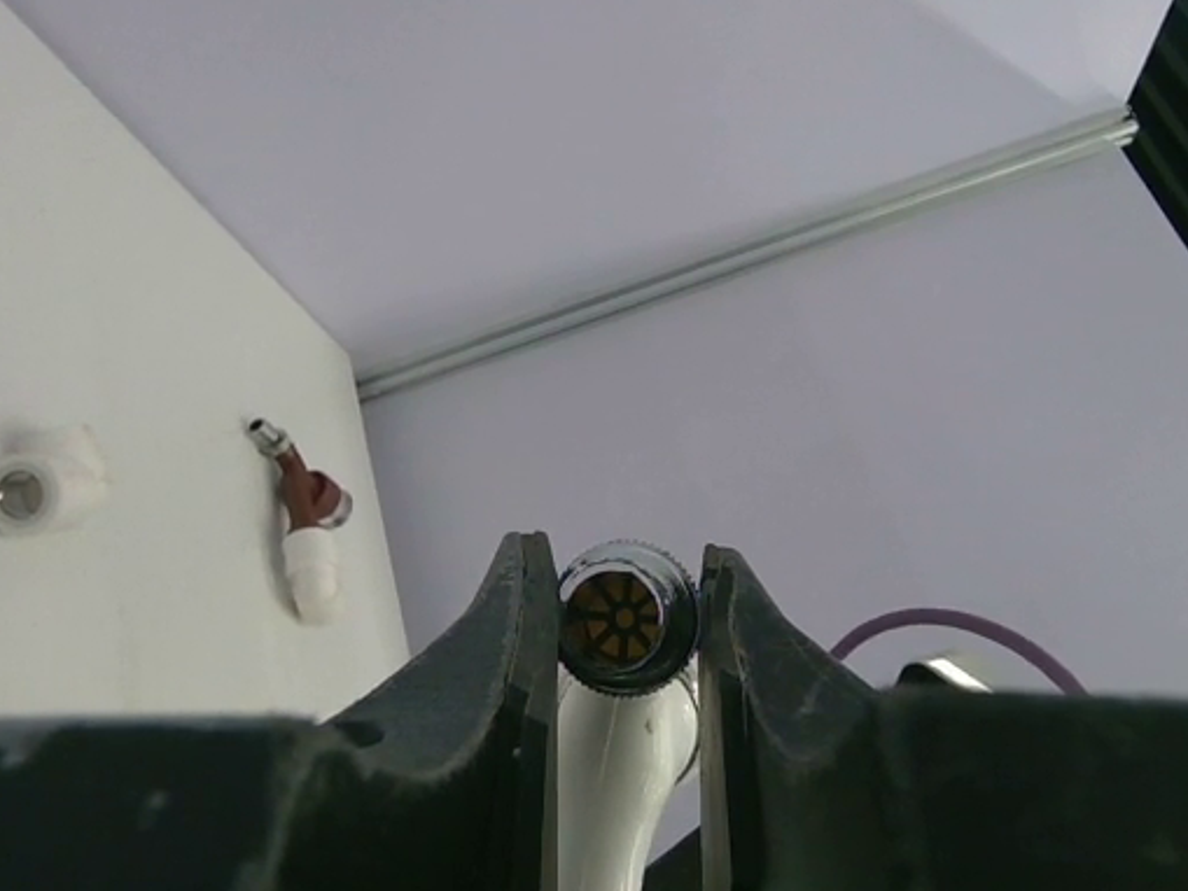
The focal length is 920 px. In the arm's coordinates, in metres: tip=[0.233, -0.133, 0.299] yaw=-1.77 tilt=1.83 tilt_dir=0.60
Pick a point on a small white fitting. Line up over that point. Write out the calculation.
Small white fitting: at (22, 488)
Spot straight below the gripper: left of the image
Offset right in the image: about -0.090 m, ignoring height (the point only appears right of the landing spot because of the viewpoint)
Offset up in the image: about 0.264 m
Image right, in the arm's axes = (cos(yaw), sin(yaw)) = (cos(-1.77), sin(-1.77)) = (-0.198, -0.980)
Image up, in the arm's axes = (-sin(yaw), cos(yaw)) = (0.980, -0.198)
Move = offset right * image right + offset up * image up = -0.090 * (-0.198, -0.980) + 0.264 * (0.980, -0.198) = (0.277, 0.036) m
New position = tip + move = (0.233, -0.133) + (0.277, 0.036) = (0.510, -0.097) m
Length of the move = sqrt(0.277^2 + 0.036^2) = 0.279 m
Lined up before moving (within 0.02 m)? 0.279 >= 0.02, so no
